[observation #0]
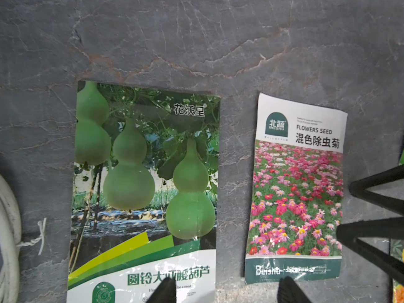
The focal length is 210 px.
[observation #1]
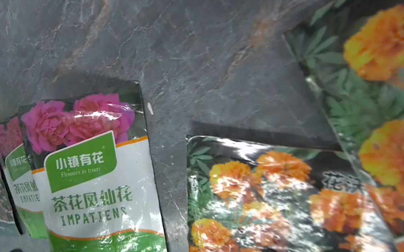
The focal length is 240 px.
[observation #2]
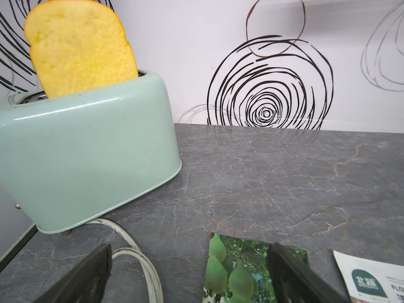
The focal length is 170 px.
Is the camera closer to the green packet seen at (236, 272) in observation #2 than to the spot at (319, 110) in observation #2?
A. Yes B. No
A
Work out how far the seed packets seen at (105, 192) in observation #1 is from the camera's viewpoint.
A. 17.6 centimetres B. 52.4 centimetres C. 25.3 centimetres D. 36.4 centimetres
A
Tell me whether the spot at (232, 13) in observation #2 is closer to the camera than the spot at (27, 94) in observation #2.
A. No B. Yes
A
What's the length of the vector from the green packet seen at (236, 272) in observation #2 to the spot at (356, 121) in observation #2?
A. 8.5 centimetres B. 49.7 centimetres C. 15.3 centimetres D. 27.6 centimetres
B
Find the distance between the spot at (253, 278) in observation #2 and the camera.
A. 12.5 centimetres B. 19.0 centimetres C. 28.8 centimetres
B
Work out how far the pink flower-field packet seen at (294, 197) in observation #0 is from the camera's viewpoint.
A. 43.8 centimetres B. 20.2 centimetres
B
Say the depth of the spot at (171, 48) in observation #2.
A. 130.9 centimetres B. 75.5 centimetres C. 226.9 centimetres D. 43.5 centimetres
D
